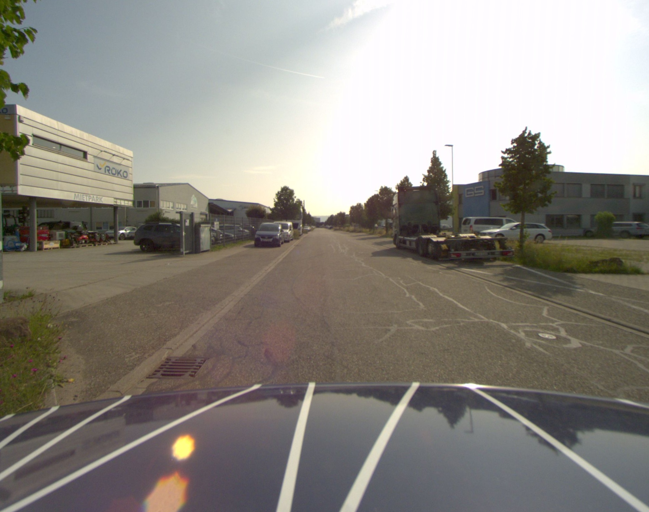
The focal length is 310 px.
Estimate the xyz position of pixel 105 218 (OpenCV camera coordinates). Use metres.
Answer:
(-31.85, -5.38, 42.82)

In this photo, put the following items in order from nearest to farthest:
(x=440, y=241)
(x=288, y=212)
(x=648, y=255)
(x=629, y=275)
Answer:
1. (x=629, y=275)
2. (x=440, y=241)
3. (x=648, y=255)
4. (x=288, y=212)

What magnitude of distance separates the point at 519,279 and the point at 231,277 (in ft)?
28.7

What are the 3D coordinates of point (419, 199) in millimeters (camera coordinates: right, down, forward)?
(5688, -3467, 18646)

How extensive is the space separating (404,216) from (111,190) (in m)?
21.6

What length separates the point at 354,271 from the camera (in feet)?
36.2

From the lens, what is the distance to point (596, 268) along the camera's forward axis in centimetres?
960

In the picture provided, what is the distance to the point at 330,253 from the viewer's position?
1771 cm

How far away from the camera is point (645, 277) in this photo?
9002 mm

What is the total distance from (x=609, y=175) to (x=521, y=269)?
35.2m

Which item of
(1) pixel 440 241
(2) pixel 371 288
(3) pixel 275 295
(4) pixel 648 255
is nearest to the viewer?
(3) pixel 275 295

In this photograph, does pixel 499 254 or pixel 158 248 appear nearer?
pixel 499 254

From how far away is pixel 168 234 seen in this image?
55.4 feet

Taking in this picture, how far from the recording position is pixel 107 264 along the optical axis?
41.5 feet

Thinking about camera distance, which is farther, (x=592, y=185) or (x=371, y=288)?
(x=592, y=185)

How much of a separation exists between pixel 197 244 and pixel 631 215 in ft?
152

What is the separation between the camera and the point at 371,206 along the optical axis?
43693 mm

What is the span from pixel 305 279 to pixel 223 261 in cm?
568

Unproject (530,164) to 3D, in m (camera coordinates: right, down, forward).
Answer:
(7.65, -3.44, 11.58)

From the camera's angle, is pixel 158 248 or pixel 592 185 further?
pixel 592 185

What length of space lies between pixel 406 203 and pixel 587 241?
16.3 meters

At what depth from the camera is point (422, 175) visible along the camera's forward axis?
2131 cm

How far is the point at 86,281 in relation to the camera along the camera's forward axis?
8.85 meters
